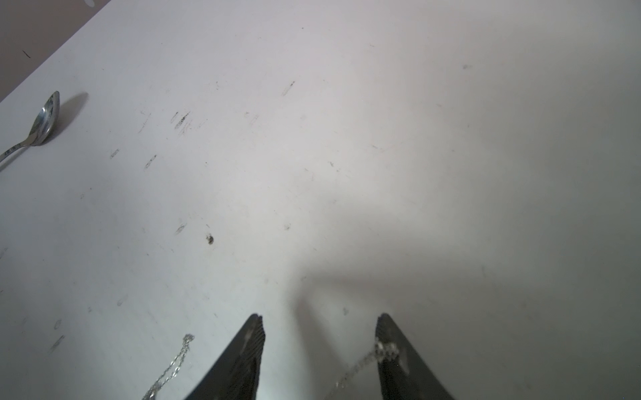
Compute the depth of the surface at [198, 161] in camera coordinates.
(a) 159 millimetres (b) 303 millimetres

(a) 159 millimetres

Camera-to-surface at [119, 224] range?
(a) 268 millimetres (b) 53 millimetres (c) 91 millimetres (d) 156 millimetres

(d) 156 millimetres

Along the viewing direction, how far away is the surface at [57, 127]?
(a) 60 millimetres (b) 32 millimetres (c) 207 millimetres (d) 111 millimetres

(c) 207 millimetres

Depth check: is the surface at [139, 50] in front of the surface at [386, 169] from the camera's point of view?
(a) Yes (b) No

(b) No

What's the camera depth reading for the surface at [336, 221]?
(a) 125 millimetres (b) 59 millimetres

(a) 125 millimetres

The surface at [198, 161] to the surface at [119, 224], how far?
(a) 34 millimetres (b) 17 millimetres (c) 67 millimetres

(c) 67 millimetres

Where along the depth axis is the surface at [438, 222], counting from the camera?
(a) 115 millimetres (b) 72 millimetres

(a) 115 millimetres

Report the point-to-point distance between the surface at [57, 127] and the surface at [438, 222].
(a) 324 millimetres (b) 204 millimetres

(a) 324 millimetres

